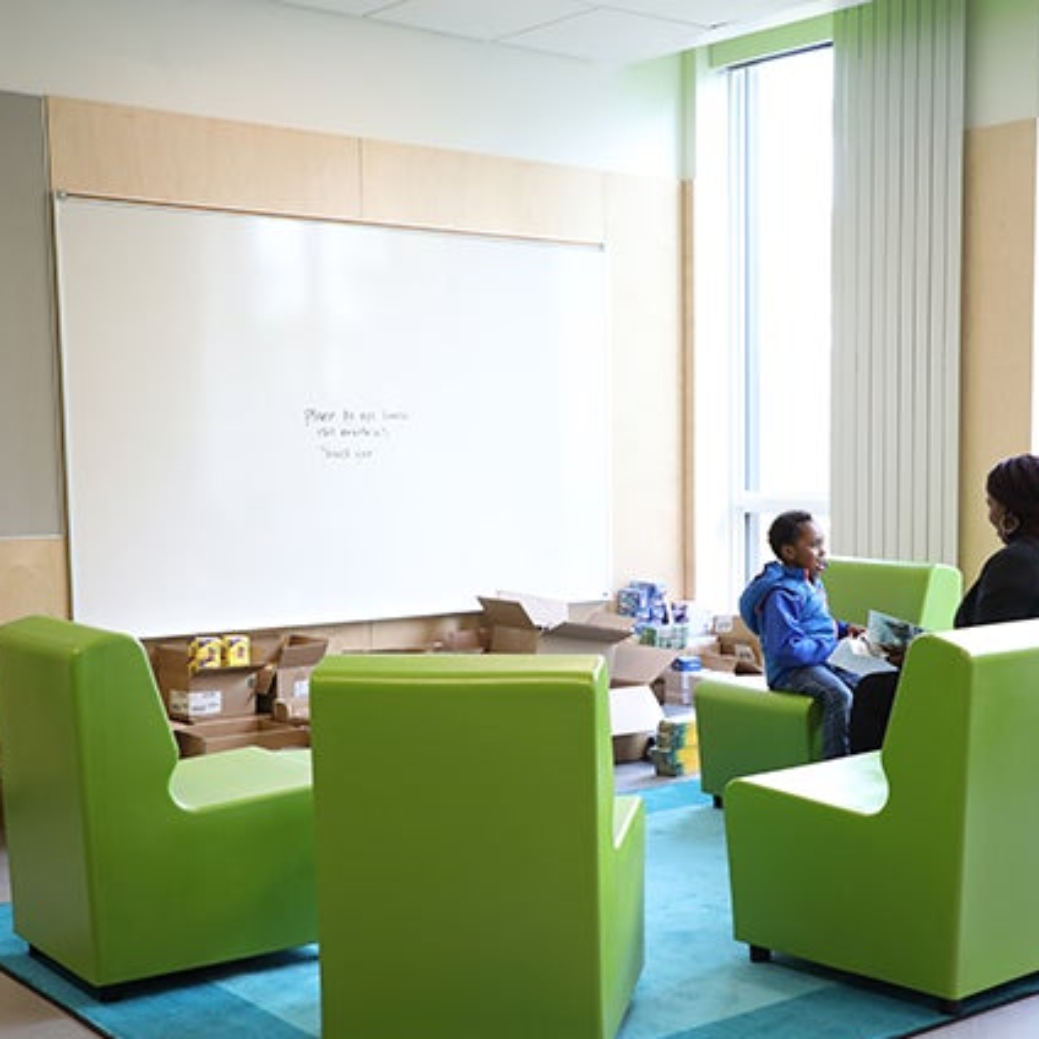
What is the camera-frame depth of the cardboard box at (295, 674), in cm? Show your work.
Edges: (302, 633), (272, 716)
Physical size parallel to the image plane ≈ 34.6 cm
Size in pixels = sqrt((302 - 272)^2 + (716 - 633)^2) = 88 px
Focal length ≈ 1620 px
Depth = focal length * physical size / size in pixels = 1620 * 34.6 / 88 = 637.0 cm
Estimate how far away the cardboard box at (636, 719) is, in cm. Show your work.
Edges: (636, 685), (636, 761)
Physical size parallel to the image plane ≈ 30.9 cm
Size in pixels = 761 - 685 = 76 px
Depth = focal length * physical size / size in pixels = 1620 * 30.9 / 76 = 658.7 cm
